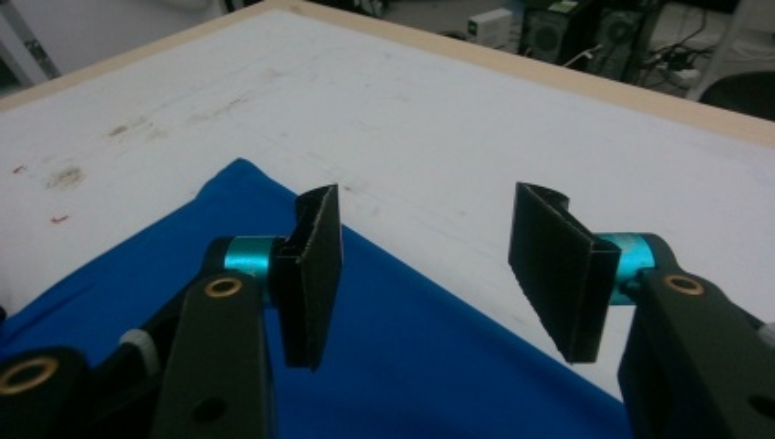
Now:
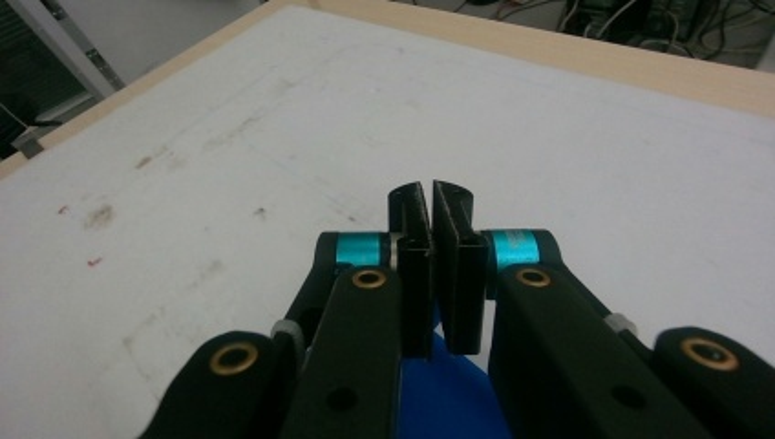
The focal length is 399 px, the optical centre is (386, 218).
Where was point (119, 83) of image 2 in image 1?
[60, 79]
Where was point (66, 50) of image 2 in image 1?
[0, 35]
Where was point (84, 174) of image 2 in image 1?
[45, 138]
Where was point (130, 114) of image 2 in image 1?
[101, 87]
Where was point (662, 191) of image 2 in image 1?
[625, 177]
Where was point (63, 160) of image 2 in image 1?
[17, 123]
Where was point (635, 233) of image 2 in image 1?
[606, 207]
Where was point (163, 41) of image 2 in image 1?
[117, 42]
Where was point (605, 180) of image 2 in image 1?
[578, 166]
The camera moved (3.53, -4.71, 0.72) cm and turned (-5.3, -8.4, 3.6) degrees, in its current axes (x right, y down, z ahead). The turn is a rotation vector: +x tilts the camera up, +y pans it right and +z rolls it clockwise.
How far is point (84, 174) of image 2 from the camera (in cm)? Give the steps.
Match in image 1: (45, 138)
Lens distortion: small
Without the rotation = (45, 138) rotated by (5.3, 8.4, -3.6) degrees = (125, 128)
Shift in y = 128 − 174 = -46 px
Pixels from centre = 128 − 218 = -90 px
Depth = (focal length × move down − pixels from centre × move ahead) ÷ shift = (399 × (-4.71) − (-90) × 0.72) ÷ (-46) = (-1879.29 − (-64.8)) ÷ (-46) = -1814.49 ÷ (-46) = 39.4 cm
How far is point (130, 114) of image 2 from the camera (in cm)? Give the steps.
Match in image 1: (101, 87)
Lens distortion: small
Without the rotation = (101, 87) rotated by (5.3, 8.4, -3.6) degrees = (166, 74)
Shift in y = 74 − 114 = -40 px
Pixels from centre = 74 − 218 = -144 px
Depth = (focal length × move down − pixels from centre × move ahead) ÷ shift = (399 × (-4.71) − (-144) × 0.72) ÷ (-40) = (-1879.29 − (-103.68)) ÷ (-40) = -1775.61 ÷ (-40) = 44.4 cm
